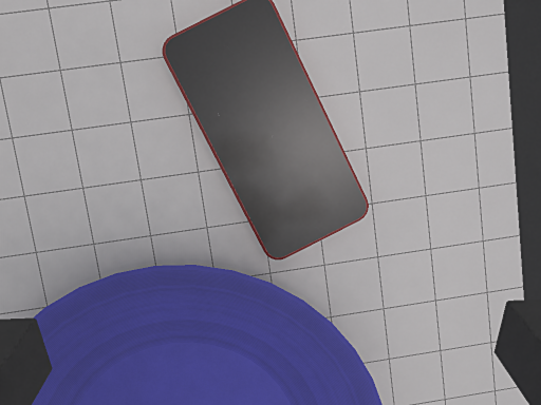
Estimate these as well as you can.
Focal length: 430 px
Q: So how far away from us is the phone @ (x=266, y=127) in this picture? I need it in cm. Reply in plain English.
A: The depth is 25.2 cm.
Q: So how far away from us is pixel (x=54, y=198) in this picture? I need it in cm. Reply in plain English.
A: The depth is 25.8 cm.
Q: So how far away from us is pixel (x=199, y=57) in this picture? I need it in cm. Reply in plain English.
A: The depth is 24.6 cm.
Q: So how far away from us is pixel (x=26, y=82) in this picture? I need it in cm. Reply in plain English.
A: The depth is 24.9 cm.
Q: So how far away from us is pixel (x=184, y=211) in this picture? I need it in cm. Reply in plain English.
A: The depth is 26.3 cm.
